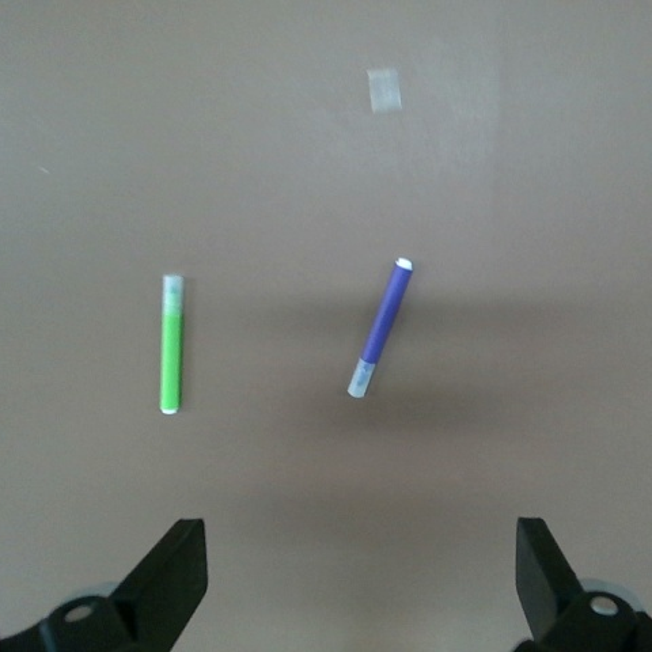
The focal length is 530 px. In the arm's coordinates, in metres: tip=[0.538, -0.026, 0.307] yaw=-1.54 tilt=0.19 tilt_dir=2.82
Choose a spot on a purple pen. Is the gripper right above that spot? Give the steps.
Purple pen: pixel (398, 279)
Where the gripper would land: (406, 307)
Gap right in the picture ≈ -0.006 m
Gap up in the picture ≈ 0.026 m
Picture right, in the arm's axes = (cos(yaw), sin(yaw)) = (cos(-1.54), sin(-1.54)) = (0.031, -1.000)
Picture up, in the arm's axes = (-sin(yaw), cos(yaw)) = (1.000, 0.031)
Move = gap right · picture right + gap up · picture up = -0.006 · (0.031, -1.000) + 0.026 · (1.000, 0.031) = (0.026, 0.007) m
Target = tip + move = (0.538, -0.026) + (0.026, 0.007) = (0.564, -0.019) m
Distance to move = √(0.026² + 0.007²) = 0.027 m
Lined up (within 0.02 m)? 0.027 ≥ 0.02, so no
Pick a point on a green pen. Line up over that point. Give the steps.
Green pen: pixel (171, 284)
Where the gripper would land: (406, 307)
Gap right in the picture ≈ -0.210 m
Gap up in the picture ≈ 0.023 m
Picture right, in the arm's axes = (cos(yaw), sin(yaw)) = (cos(-1.54), sin(-1.54)) = (0.031, -1.000)
Picture up, in the arm's axes = (-sin(yaw), cos(yaw)) = (1.000, 0.031)
Move = gap right · picture right + gap up · picture up = -0.210 · (0.031, -1.000) + 0.023 · (1.000, 0.031) = (0.016, 0.211) m
Target = tip + move = (0.538, -0.026) + (0.016, 0.211) = (0.554, 0.185) m
Distance to move = √(0.016² + 0.211²) = 0.212 m
Lined up to begin with (within 0.02 m)? 0.212 ≥ 0.02, so no
